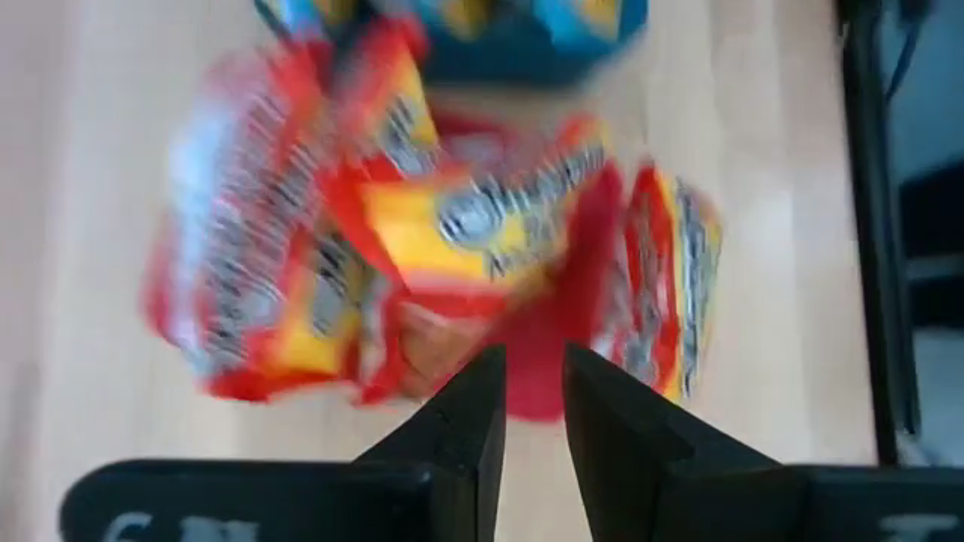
The arm's lateral step to align the jaws with the yellow Maruchan packet @ 323,318 is 6.8 centimetres to the left.
The approach depth from the fingertips to the yellow Maruchan packet @ 323,318 is about 5.9 centimetres.
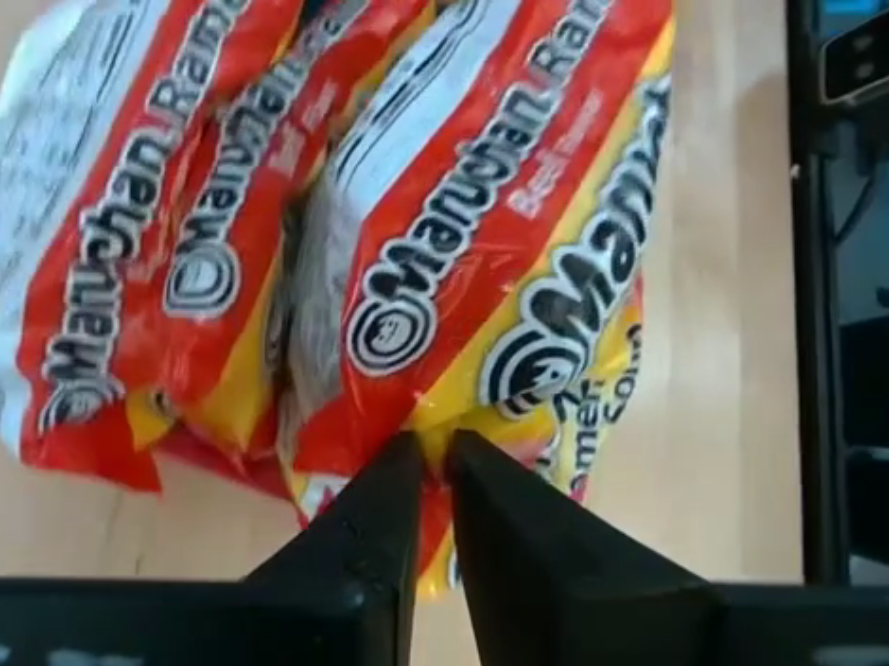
The arm's lateral step to align the jaws with the packet @ 127,67 is 5.3 centimetres to the left.
The approach depth from the fingertips to the packet @ 127,67 is about 1.9 centimetres.
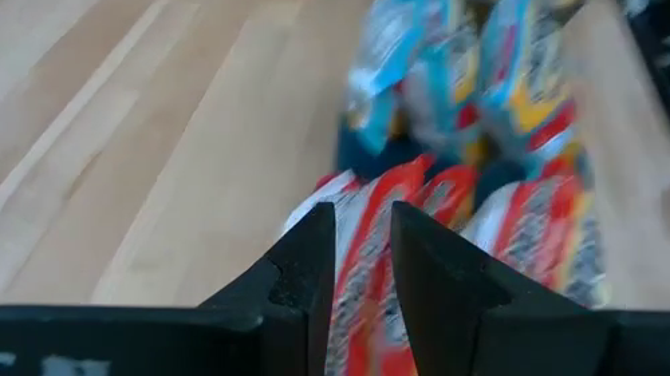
The arm's lateral step to align the jaws with the packet @ 532,226 is 8.0 centimetres to the right.
The approach depth from the fingertips to the packet @ 532,226 is about 6.4 centimetres.
